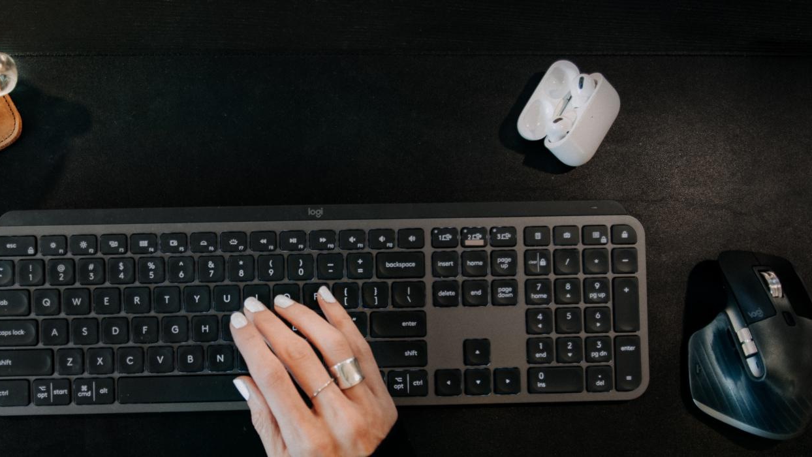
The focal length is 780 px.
Question: Along the viewing direction, how far away is the keyboard near (x=368, y=257) in metres? Roughly is fine.
Answer: roughly 0.50 m

Question: Along the viewing direction, how far away is the computer mouse in metres? Roughly is fine.
Answer: roughly 0.48 m

Question: Along the viewing direction, how far away is the keyboard key near (x=178, y=389) in metres? Roughly is fine.
Answer: roughly 0.50 m

Question: Along the viewing direction, how far away is the earbud charging case in metres? Roughly is fine.
Answer: roughly 0.49 m

Question: How broad is the earbud charging case in metres? Roughly is fine.
Answer: roughly 0.06 m

Question: What's the distance between the earbud charging case near (x=583, y=121) and the keyboard key near (x=178, y=389) in metres? Roughly is fine.
Answer: roughly 0.31 m

